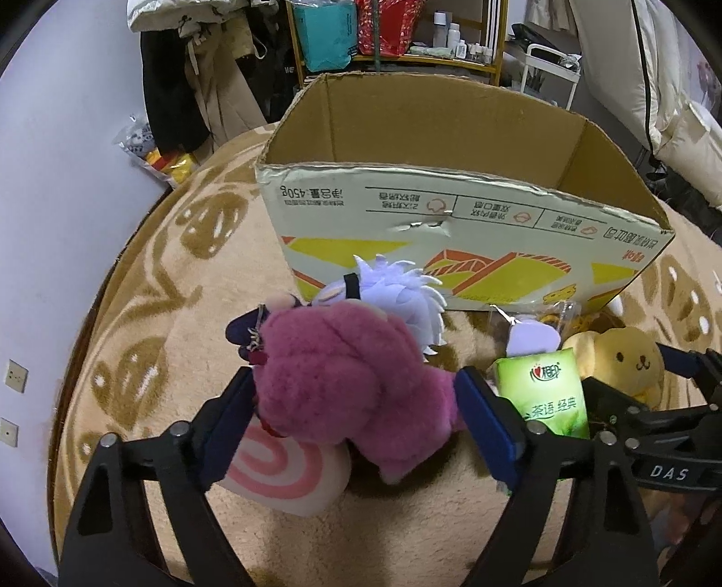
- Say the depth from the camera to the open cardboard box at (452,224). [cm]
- 11.7 cm.
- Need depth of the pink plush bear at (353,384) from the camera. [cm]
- 8.9 cm.
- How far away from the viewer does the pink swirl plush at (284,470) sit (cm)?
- 9.9 cm.
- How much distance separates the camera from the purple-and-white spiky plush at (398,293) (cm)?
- 12.6 cm.
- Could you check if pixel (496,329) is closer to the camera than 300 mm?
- Yep.
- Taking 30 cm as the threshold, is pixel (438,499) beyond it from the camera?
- Nope.
